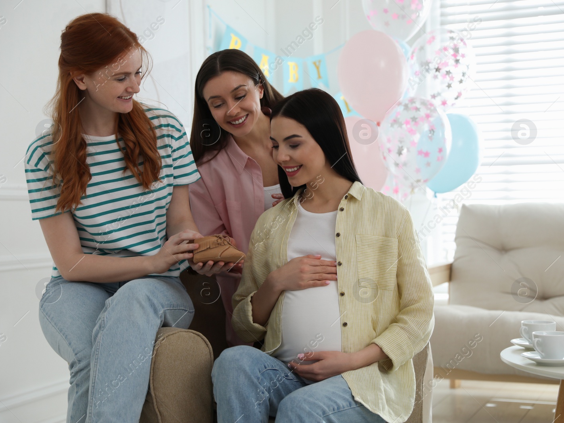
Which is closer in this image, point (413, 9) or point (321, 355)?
point (321, 355)

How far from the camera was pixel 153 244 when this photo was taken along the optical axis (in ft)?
4.74

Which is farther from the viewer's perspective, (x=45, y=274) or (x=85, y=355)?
(x=45, y=274)

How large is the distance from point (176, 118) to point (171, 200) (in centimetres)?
25

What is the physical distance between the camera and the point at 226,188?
1728 millimetres

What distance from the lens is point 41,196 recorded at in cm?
134

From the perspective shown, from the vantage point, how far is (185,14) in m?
3.02

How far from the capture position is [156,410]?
3.69ft

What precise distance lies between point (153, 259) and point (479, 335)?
1.62 m

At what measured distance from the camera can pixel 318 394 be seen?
107 cm

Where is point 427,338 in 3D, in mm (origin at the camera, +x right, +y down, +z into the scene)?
(345, 300, 1213)

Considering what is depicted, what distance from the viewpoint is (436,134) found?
2.69 meters

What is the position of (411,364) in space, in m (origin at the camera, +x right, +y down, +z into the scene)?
(0.31, 0.37, 1.23)

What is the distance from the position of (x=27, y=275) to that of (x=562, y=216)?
2.56 metres

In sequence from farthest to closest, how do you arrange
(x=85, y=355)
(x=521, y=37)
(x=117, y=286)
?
(x=521, y=37), (x=117, y=286), (x=85, y=355)

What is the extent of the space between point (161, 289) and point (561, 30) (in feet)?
10.6

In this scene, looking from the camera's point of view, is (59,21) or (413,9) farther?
(413,9)

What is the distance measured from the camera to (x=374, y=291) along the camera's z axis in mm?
1261

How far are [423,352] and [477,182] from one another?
96.6 inches

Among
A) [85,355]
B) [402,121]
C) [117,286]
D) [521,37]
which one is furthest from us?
[521,37]

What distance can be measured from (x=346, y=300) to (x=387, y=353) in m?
0.16

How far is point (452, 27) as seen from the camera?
11.9ft

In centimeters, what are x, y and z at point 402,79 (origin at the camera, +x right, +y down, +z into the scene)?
(68, -75, 290)
